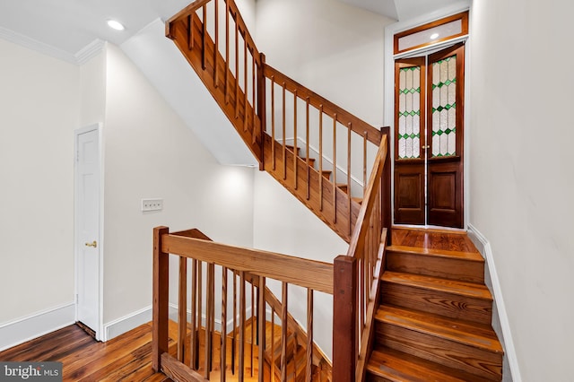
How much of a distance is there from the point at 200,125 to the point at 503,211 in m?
2.70

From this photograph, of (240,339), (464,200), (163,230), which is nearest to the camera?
(240,339)

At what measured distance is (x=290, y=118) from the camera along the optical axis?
12.3 ft

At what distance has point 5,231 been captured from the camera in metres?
2.11

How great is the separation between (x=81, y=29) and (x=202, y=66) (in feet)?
3.29

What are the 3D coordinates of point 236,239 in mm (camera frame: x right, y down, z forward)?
(-741, 715, 3715)

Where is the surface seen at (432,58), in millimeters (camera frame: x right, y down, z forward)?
(1739, -1579, 3031)

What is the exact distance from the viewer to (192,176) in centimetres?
303

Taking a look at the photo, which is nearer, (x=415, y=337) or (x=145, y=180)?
(x=415, y=337)

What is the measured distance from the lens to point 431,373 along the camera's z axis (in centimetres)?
141

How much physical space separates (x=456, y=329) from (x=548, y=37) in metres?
1.52

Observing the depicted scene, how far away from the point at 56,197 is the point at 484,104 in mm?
3813

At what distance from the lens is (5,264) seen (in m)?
2.12

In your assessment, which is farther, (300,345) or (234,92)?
(300,345)

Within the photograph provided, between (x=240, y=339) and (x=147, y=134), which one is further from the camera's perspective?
(x=147, y=134)

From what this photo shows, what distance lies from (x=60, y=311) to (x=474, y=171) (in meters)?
4.17

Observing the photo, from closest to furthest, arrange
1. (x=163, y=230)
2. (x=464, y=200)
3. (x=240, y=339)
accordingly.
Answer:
(x=240, y=339) < (x=163, y=230) < (x=464, y=200)

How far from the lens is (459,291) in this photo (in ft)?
5.38

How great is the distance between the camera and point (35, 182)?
2281mm

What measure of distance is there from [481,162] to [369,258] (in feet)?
4.35

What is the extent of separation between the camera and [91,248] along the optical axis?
93.7 inches

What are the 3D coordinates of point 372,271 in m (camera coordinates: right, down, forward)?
(0.60, 0.57, 1.79)

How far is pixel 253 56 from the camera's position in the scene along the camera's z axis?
266 centimetres
